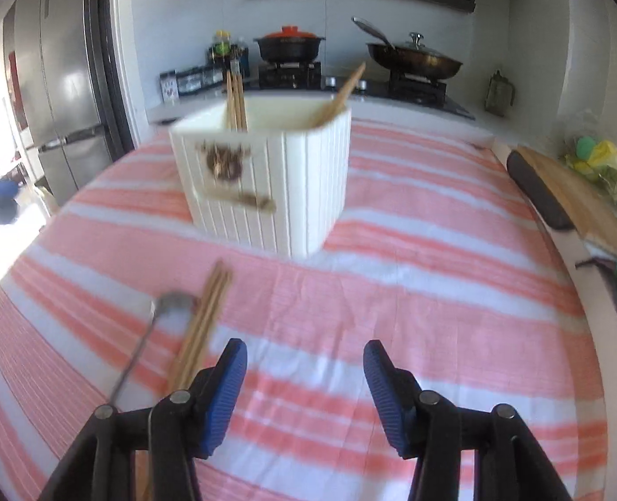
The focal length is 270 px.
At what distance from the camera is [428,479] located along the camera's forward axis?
3.9 centimetres

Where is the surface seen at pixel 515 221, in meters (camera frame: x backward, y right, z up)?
(-0.328, 0.318, 0.051)

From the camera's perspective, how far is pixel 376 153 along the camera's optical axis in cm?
46.2

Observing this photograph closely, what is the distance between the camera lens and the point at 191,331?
0.663 feet

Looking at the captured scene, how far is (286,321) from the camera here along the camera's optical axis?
21.5 centimetres

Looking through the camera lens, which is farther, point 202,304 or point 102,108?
point 102,108

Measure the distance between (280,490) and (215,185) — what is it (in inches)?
9.91

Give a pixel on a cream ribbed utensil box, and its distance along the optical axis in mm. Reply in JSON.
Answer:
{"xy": [271, 178], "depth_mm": 211}

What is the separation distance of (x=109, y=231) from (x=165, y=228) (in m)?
0.099

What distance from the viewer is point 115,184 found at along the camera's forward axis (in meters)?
0.410

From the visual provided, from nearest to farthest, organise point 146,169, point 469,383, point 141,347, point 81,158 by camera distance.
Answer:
1. point 469,383
2. point 141,347
3. point 146,169
4. point 81,158

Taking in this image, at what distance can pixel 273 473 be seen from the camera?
0.419 ft

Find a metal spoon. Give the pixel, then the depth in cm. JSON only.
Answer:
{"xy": [166, 308], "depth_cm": 22.0}

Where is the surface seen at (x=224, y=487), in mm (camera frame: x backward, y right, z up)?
(-117, -53, -149)

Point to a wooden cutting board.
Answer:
(583, 204)

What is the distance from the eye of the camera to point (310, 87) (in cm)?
71.8

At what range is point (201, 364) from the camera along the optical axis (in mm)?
181

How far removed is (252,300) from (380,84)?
94.5 cm

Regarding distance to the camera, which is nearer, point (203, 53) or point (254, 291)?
point (254, 291)

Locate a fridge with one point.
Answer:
(60, 81)

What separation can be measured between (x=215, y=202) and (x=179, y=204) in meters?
0.121
